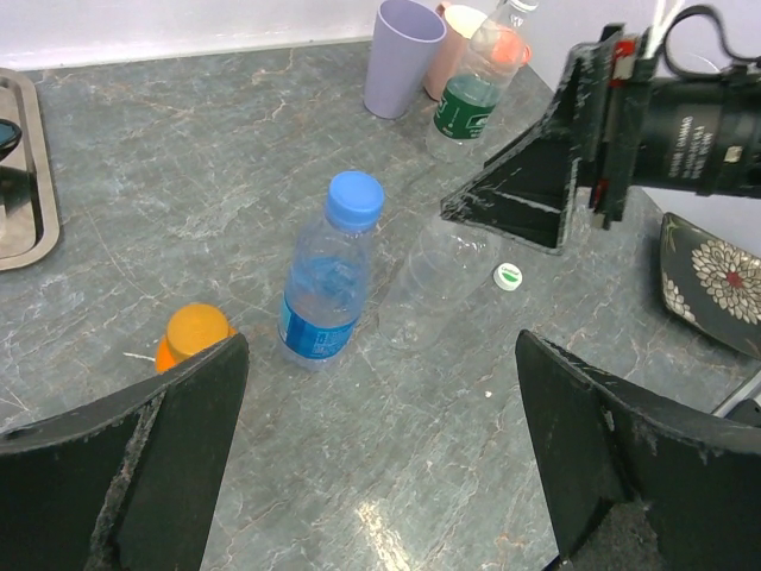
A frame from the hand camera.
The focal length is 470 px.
The side-to-side move that centers the gripper on the loose white-and-green cap near (509,275) is 14.6 cm to the right.
Along the tool axis, the orange bottle near (195,334) sits beyond the tool tip by 8.8 cm.
In the pointing direction, the distance still to close between the jaws and the loose white-and-green cap near (509,275) is 28.1 cm.
